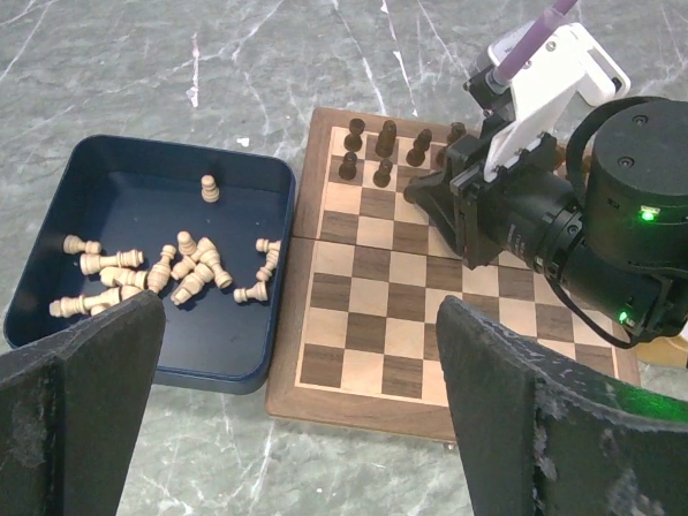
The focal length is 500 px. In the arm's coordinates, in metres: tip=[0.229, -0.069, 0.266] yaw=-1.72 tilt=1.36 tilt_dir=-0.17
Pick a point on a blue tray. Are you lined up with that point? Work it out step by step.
Blue tray: pixel (144, 199)
Where the gripper would land if lowered straight down: (282, 414)
Error right in the picture ≈ -0.132 m
Error up in the picture ≈ 0.185 m
Picture right, in the arm's axes = (cos(yaw), sin(yaw)) = (cos(-1.72), sin(-1.72)) = (-0.149, -0.989)
Picture up, in the arm's axes = (-sin(yaw), cos(yaw)) = (0.989, -0.149)
Move = error right × picture right + error up × picture up = -0.132 × (-0.149, -0.989) + 0.185 × (0.989, -0.149) = (0.203, 0.103) m
New position = tip + move = (0.229, -0.069) + (0.203, 0.103) = (0.432, 0.034) m
Length of the move = √(0.203² + 0.103²) = 0.228 m
Lined up (within 0.02 m)? 0.228 ≥ 0.02, so no
